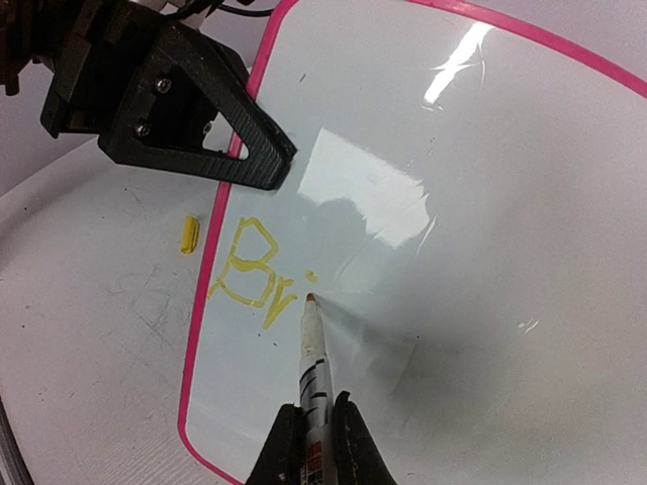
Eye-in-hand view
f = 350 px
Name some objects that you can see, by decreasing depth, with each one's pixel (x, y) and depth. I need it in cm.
- yellow marker cap: [191, 227], 35.2 cm
- whiteboard with pink border: [463, 197], 11.2 cm

